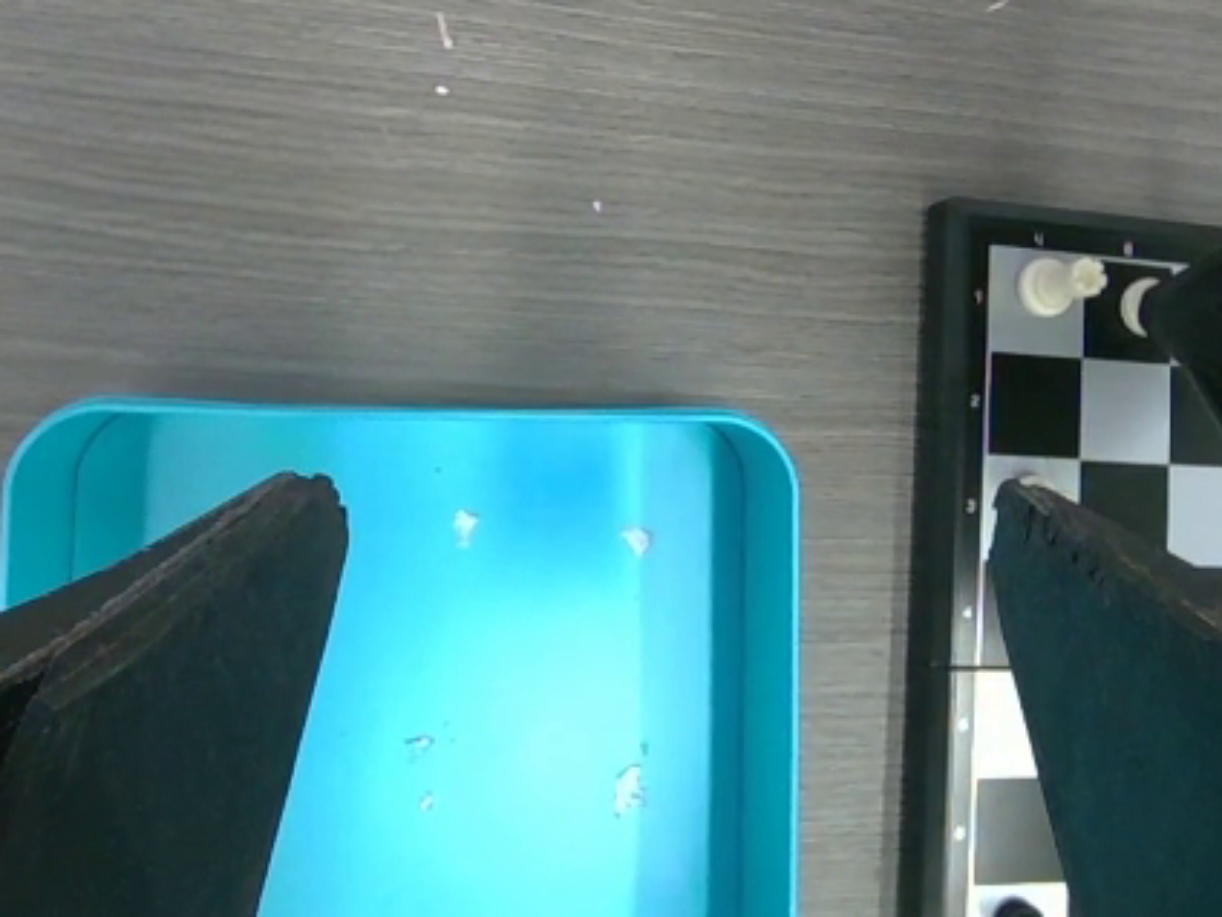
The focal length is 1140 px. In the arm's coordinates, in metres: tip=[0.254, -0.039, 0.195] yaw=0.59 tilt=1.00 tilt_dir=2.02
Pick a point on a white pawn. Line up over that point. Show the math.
White pawn: pixel (1053, 284)
Where the gripper would land: (531, 500)
Error right in the image ≈ 0.155 m
Error up in the image ≈ 0.067 m
Image right, in the arm's axes = (cos(yaw), sin(yaw)) = (cos(0.59), sin(0.59)) = (0.831, 0.556)
Image up, in the arm's axes = (-sin(yaw), cos(yaw)) = (-0.556, 0.831)
Move = error right × image right + error up × image up = 0.155 × (0.831, 0.556) + 0.067 × (-0.556, 0.831) = (0.092, 0.142) m
Goal = tip + move = (0.254, -0.039) + (0.092, 0.142) = (0.346, 0.103) m
Distance to move = √(0.092² + 0.142²) = 0.169 m
Already lined up (within 0.02 m)? 0.169 ≥ 0.02, so no
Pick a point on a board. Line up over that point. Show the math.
Board: pixel (1067, 405)
Where the gripper would land: (531, 500)
Error right in the image ≈ 0.162 m
Error up in the image ≈ 0.030 m
Image right, in the arm's axes = (cos(yaw), sin(yaw)) = (cos(0.59), sin(0.59)) = (0.831, 0.556)
Image up, in the arm's axes = (-sin(yaw), cos(yaw)) = (-0.556, 0.831)
Move = error right × image right + error up × image up = 0.162 × (0.831, 0.556) + 0.030 × (-0.556, 0.831) = (0.118, 0.115) m
Goal = tip + move = (0.254, -0.039) + (0.118, 0.115) = (0.372, 0.076) m
Distance to move = √(0.118² + 0.115²) = 0.165 m
Already lined up (within 0.02 m)? 0.165 ≥ 0.02, so no
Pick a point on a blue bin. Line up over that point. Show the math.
Blue bin: pixel (534, 840)
Where the gripper would land: (531, 500)
Error right in the image ≈ 0.003 m
Error up in the image ≈ -0.095 m
Image right, in the arm's axes = (cos(yaw), sin(yaw)) = (cos(0.59), sin(0.59)) = (0.831, 0.556)
Image up, in the arm's axes = (-sin(yaw), cos(yaw)) = (-0.556, 0.831)
Move = error right × image right + error up × image up = 0.003 × (0.831, 0.556) + (-0.095) × (-0.556, 0.831) = (0.055, -0.077) m
Goal = tip + move = (0.254, -0.039) + (0.055, -0.077) = (0.309, -0.116) m
Distance to move = √(0.055² + (-0.077)²) = 0.095 m
Already lined up (within 0.02 m)? 0.095 ≥ 0.02, so no
